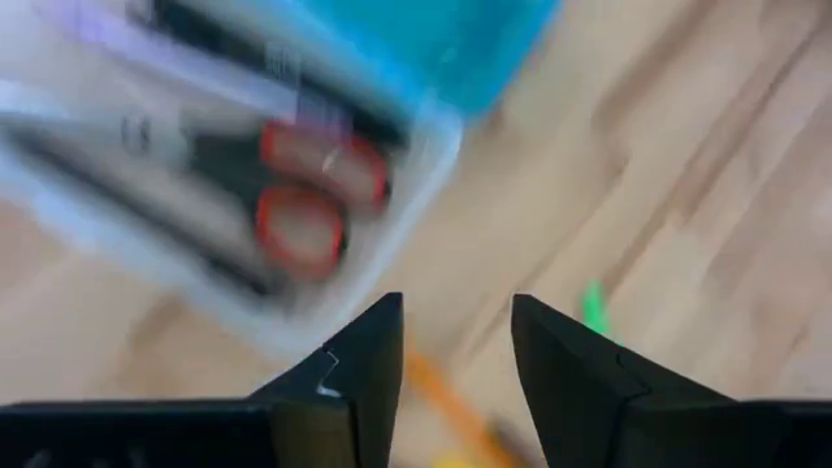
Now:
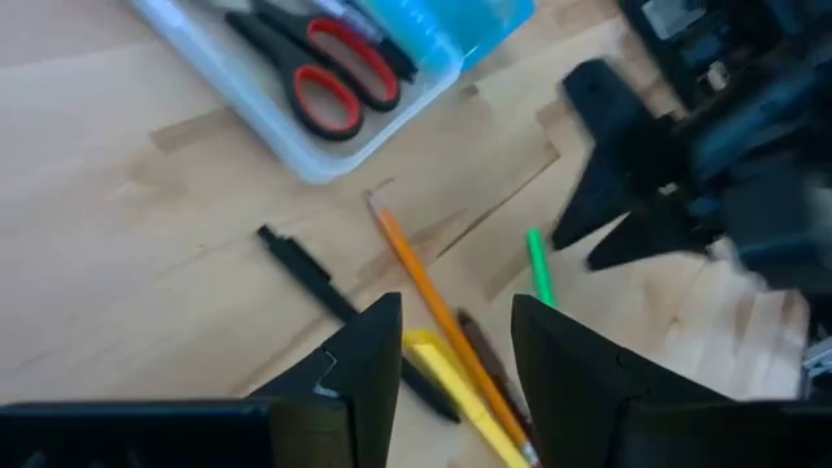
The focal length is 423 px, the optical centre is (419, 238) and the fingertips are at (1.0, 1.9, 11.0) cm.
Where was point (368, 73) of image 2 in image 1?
[347, 166]
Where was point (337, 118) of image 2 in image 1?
[318, 244]
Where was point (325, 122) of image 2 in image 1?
[306, 253]
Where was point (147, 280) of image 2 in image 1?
out of view
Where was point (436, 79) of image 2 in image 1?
[436, 156]
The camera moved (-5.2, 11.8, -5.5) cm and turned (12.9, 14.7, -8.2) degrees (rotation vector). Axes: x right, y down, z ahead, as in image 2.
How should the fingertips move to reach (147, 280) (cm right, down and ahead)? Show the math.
In image 1: out of view, so can't triangulate
Depth: about 17.7 cm
Right of the camera = (x - centre x) * depth / focal length = (147 - 419) * 17.7 / 423 = -11.4 cm
Down from the camera = (y - centre y) * depth / focal length = (280 - 238) * 17.7 / 423 = 1.8 cm
Offset = (right, down, depth) - fingertips = (-11.4, 1.8, 17.7) - (1.0, 1.9, 11.0) = (-12.4, -0.1, 6.7) cm
Is that point where the fingertips would close? no
